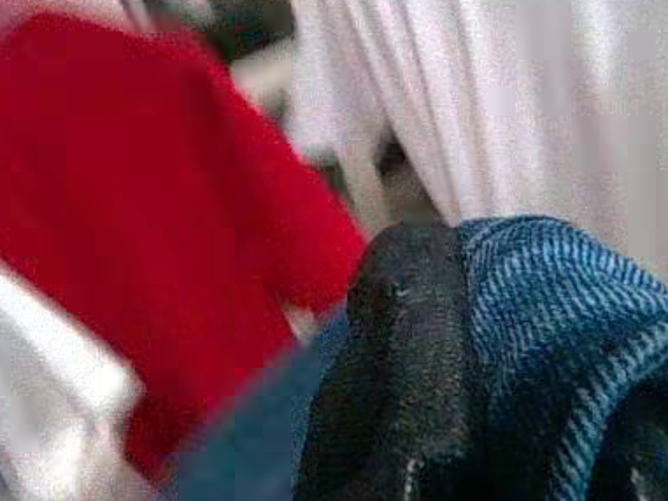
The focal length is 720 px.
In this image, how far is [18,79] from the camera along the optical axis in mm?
394

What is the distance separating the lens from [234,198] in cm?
41.4

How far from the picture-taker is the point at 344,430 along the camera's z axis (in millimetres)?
63

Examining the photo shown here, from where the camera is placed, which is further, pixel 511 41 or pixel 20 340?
pixel 511 41

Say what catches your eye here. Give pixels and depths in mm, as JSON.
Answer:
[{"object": "denim", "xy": [612, 358], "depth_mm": 57}]

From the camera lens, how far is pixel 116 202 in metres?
0.433

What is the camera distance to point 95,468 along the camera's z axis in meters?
0.451

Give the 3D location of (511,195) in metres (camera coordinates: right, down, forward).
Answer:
(0.185, -0.058, 0.732)

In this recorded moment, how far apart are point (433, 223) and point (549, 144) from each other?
655 mm

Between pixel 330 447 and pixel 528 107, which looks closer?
pixel 330 447

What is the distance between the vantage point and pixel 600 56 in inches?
24.68

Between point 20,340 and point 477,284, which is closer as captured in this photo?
point 477,284

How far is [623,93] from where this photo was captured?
0.644 metres

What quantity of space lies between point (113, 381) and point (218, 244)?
96mm

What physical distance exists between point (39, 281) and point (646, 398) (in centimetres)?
46.0

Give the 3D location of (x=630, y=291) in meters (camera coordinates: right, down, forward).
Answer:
(0.028, 0.004, 0.066)

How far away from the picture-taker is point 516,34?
63.3cm

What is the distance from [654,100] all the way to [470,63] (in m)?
0.179
